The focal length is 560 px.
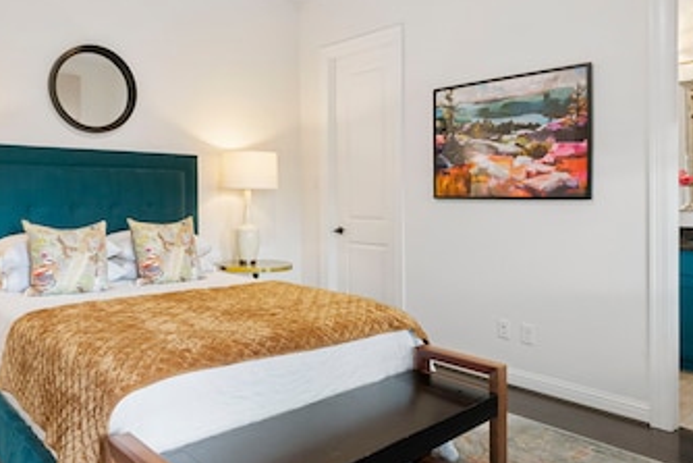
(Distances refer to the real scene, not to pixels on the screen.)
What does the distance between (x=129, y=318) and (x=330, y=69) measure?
303 cm

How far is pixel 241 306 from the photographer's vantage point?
2529mm

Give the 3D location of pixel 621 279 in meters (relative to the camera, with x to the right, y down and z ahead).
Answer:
(1.40, 0.24, 3.17)

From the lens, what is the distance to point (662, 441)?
294 cm

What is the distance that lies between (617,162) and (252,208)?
256 centimetres

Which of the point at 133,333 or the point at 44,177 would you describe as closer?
the point at 133,333

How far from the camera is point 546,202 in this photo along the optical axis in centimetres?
341

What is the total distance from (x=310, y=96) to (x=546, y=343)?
2.64m

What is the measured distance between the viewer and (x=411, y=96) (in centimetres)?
403

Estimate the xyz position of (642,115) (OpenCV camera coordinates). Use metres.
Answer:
(1.47, -0.60, 3.04)

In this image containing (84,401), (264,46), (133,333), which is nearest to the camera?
(84,401)

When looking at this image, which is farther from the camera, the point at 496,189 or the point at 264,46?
the point at 264,46

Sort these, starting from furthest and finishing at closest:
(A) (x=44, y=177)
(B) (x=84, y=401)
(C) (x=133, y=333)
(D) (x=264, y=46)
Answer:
(D) (x=264, y=46) → (A) (x=44, y=177) → (C) (x=133, y=333) → (B) (x=84, y=401)

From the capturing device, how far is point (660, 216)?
300 centimetres

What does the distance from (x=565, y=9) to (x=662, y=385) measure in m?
2.03

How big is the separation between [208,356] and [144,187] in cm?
226

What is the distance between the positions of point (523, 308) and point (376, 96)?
186 centimetres

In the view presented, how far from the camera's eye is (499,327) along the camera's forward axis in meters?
3.68

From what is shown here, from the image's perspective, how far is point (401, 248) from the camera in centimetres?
415

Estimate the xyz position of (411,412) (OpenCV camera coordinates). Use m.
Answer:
(0.22, 0.64, 2.10)

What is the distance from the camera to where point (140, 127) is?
3783mm

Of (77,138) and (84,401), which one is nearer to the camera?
(84,401)

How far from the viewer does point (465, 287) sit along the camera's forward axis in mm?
3823
